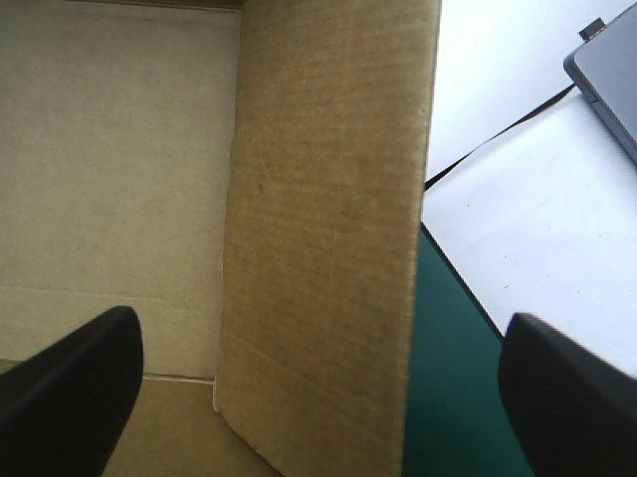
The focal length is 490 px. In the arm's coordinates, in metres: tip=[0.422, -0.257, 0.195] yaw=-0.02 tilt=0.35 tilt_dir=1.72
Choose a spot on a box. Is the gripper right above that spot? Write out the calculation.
Box: at (122, 128)
Going straight down, the gripper lands at: (334, 273)
Offset right in the picture ≈ -0.105 m
Offset up in the picture ≈ 0.071 m
Picture right, in the arm's axes = (cos(yaw), sin(yaw)) = (cos(-0.02), sin(-0.02)) = (1.000, -0.020)
Picture up, in the arm's axes = (-sin(yaw), cos(yaw)) = (0.020, 1.000)
Move = offset right × picture right + offset up × picture up = -0.105 × (1.000, -0.020) + 0.071 × (0.020, 1.000) = (-0.104, 0.073) m
Goal = tip + move = (0.422, -0.257) + (-0.104, 0.073) = (0.318, -0.184) m
Distance to move = √((-0.104)² + 0.073²) = 0.127 m
Lined up (within 0.02 m)? 0.127 ≥ 0.02, so no
